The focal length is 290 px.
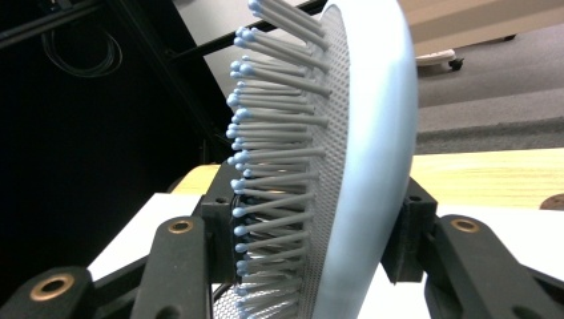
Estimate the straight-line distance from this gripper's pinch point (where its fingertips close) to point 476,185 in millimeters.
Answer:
257

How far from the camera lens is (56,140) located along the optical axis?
109.5cm

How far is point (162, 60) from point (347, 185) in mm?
1355

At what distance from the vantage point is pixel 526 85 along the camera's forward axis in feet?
4.046

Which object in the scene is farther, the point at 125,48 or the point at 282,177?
the point at 125,48

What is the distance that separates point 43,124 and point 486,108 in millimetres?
1767

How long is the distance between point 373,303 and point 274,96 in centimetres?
20.6

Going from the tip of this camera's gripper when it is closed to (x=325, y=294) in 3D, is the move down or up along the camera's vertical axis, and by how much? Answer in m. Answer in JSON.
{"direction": "down", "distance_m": 0.028}

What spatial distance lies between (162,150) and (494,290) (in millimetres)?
1510

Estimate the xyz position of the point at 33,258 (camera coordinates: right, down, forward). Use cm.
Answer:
(-90.8, 36.6, 105.4)

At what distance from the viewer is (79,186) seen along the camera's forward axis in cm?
115.8

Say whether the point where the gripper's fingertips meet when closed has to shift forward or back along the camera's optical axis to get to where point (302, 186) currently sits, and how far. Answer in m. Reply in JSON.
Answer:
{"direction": "back", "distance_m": 0.034}

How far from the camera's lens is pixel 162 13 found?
1.183m

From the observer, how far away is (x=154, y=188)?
1415mm

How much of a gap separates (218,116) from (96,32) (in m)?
0.605

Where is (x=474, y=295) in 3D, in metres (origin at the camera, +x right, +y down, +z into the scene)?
(0.035, 0.025, 0.052)

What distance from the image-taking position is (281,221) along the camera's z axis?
77mm

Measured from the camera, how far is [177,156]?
149.2 centimetres

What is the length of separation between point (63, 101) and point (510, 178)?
4.497 feet

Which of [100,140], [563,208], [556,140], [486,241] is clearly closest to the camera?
[486,241]

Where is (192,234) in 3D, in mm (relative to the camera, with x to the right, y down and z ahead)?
(-21, 18, 67)

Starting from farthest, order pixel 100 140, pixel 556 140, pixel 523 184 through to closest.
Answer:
pixel 100 140
pixel 556 140
pixel 523 184

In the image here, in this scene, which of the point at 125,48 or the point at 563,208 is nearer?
the point at 563,208

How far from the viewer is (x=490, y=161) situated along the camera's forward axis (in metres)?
0.305

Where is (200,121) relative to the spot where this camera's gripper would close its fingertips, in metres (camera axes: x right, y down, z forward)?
(-0.400, -0.187, 1.284)

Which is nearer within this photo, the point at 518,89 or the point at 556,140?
the point at 556,140

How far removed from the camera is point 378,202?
0.061 m
